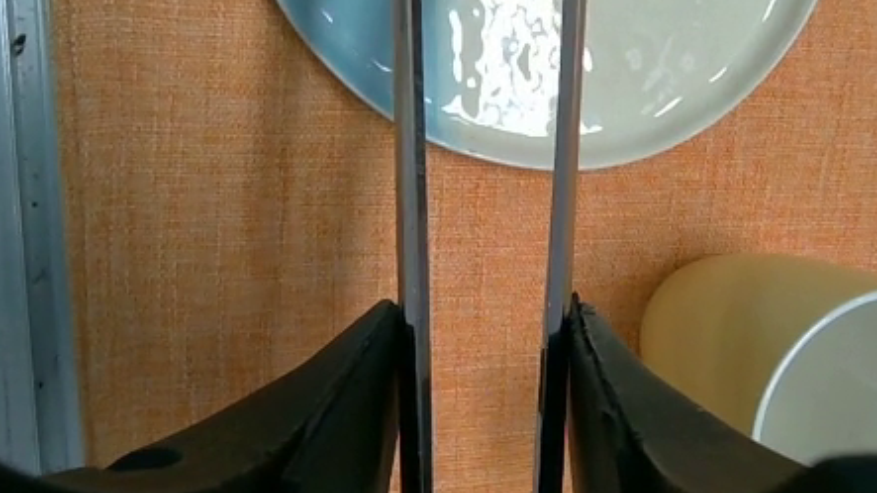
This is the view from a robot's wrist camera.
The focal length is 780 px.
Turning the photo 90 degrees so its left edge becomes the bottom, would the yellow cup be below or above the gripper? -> above
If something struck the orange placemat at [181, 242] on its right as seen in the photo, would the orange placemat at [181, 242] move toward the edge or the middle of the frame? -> the edge
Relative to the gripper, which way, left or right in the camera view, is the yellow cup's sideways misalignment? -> right
